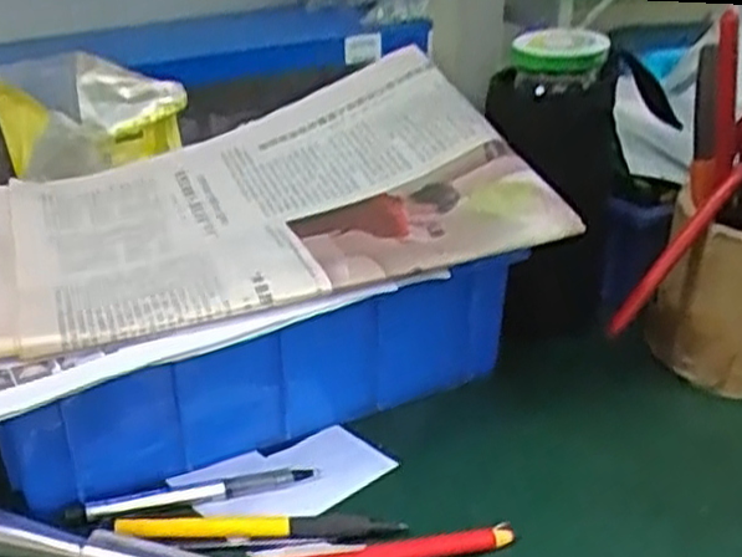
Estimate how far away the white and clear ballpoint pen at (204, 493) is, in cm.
44.9
